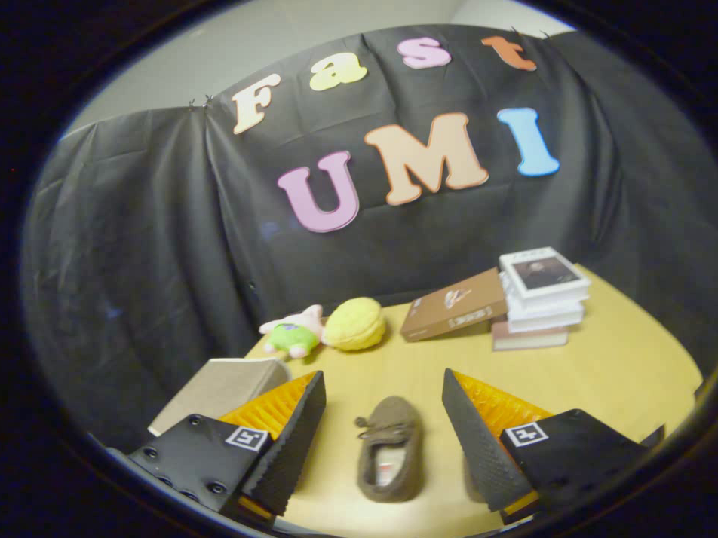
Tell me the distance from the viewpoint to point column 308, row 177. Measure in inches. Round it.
About 34 inches
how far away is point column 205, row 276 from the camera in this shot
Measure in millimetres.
About 918 millimetres
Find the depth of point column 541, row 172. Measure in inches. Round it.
About 23 inches
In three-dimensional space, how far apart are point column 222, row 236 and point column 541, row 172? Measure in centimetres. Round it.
About 127 centimetres
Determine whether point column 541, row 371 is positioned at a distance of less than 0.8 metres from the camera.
Yes
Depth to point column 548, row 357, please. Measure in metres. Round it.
About 0.36 metres
